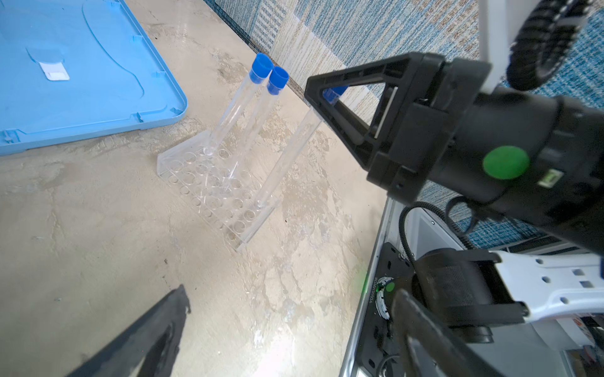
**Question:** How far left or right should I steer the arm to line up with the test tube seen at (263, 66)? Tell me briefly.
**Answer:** About 2.0 centimeters to the left, I think.

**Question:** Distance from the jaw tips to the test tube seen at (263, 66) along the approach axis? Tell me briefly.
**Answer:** Approx. 14.0 centimeters.

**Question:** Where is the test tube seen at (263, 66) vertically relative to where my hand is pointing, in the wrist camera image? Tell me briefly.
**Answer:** You need 8.9 centimeters up.

